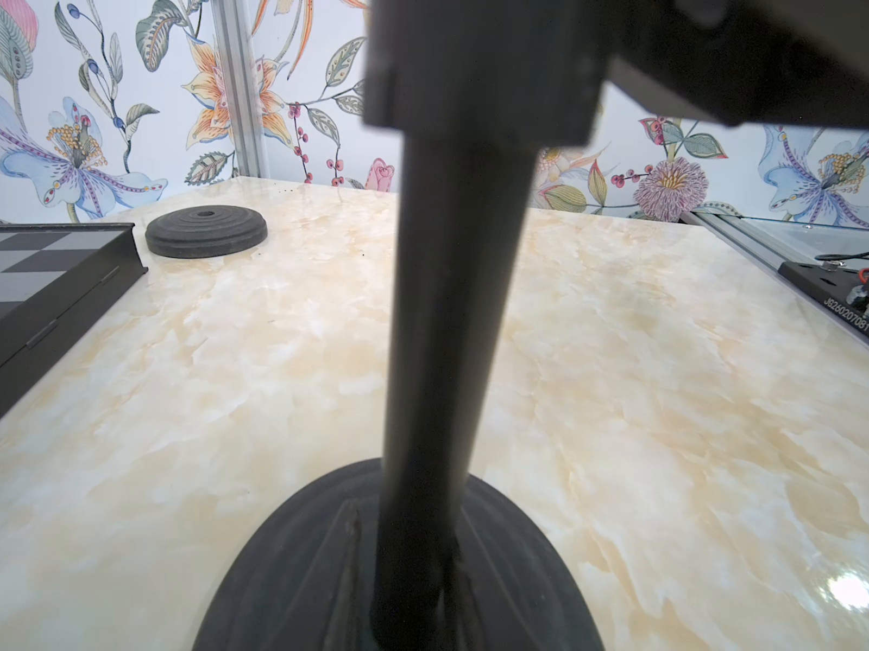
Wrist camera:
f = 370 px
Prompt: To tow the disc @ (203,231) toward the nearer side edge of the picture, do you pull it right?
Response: no

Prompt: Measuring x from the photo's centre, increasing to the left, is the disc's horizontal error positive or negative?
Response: positive

